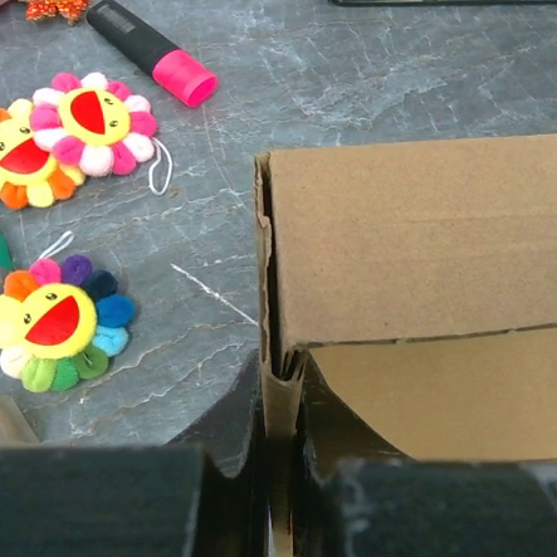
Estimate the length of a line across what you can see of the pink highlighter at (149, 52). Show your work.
True span ~ 2.5 cm
Opposite edges: (139, 67), (162, 36)
Span in the image = sqrt((162 - 139)**2 + (67 - 36)**2) = 39 px
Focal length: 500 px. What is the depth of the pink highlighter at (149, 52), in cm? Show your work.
Depth = focal length * true span / span in the image = 500 * 2.5 / 39 = 32.1 cm
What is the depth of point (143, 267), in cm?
27.9
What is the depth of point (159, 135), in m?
0.308
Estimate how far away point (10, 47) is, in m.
0.330
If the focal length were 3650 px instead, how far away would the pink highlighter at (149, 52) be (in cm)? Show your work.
Depth = focal length * true span / span in the image = 3650 * 2.5 / 39 = 234.0 cm
